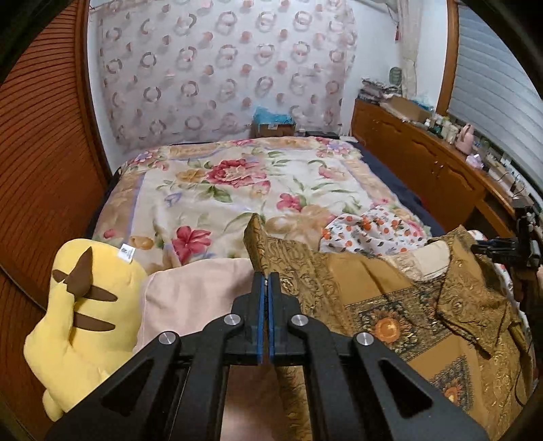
Which is further into the scene, point column 172, row 319 or point column 243, row 91? Return JSON.
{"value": "point column 243, row 91"}

If I'm looking through this camera, how far away is point column 187, row 131? Measure in cm. Return JSON.
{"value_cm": 148.9}

In this image, is point column 250, row 190 over 30 cm away from the camera? Return JSON.
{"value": true}

Please report how much more distance separates the camera from point column 313, row 82 than from point column 122, row 181. Measure in cm. Return JSON.
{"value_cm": 67.4}

please estimate depth for point column 101, row 167
Measure in cm. Return JSON.
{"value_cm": 70.3}

distance point column 122, row 181 and point column 101, row 167
Measure in cm. Return JSON.
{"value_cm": 14.8}

